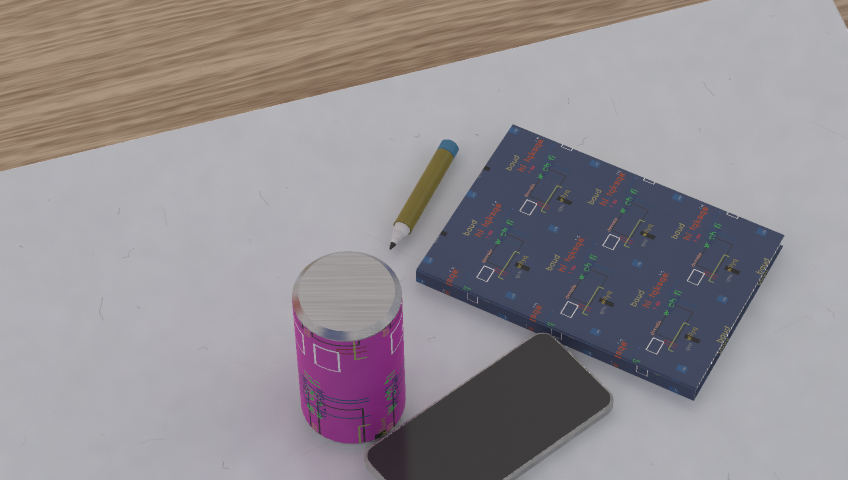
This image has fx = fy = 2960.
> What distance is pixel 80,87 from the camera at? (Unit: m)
3.05
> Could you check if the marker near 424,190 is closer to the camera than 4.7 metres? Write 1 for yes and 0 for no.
1
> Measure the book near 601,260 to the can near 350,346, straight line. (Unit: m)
0.23
